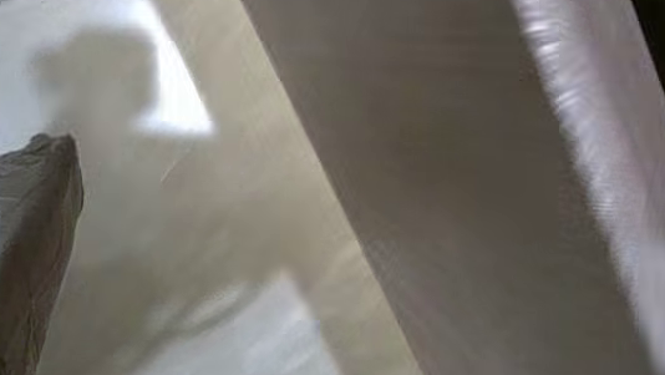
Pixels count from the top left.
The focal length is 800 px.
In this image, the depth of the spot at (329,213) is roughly 54 centimetres.
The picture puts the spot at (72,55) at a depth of 50 centimetres.
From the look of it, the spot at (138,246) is 52 centimetres from the camera.
